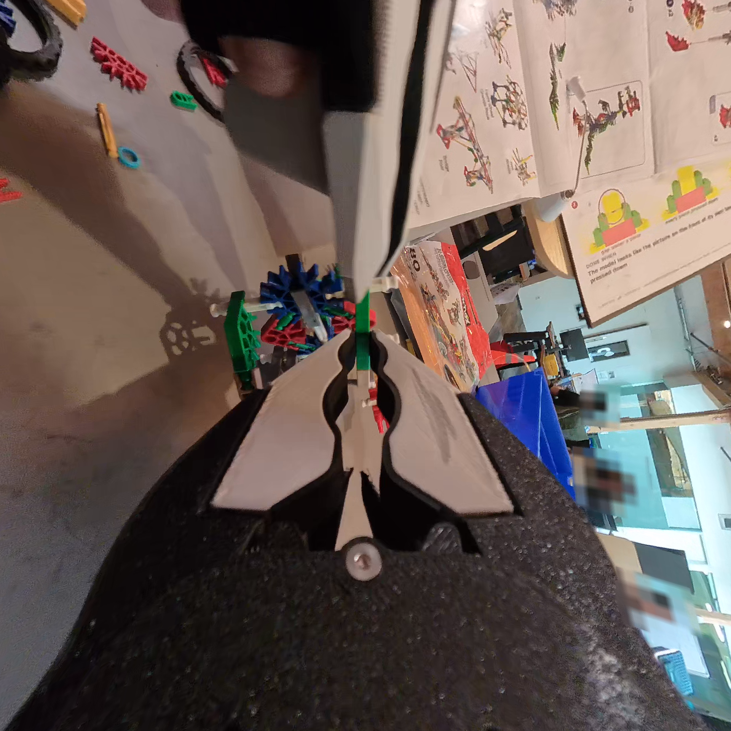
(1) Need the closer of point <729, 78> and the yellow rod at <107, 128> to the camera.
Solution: The yellow rod at <107, 128>.
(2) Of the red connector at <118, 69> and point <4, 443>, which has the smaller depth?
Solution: Point <4, 443>.
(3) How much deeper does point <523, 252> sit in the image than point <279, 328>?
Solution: 2252 millimeters.
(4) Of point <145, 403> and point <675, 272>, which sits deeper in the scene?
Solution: Point <675, 272>.
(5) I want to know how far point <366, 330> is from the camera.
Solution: 135 millimeters.
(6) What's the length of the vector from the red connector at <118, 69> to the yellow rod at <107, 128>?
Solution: 40 millimeters.
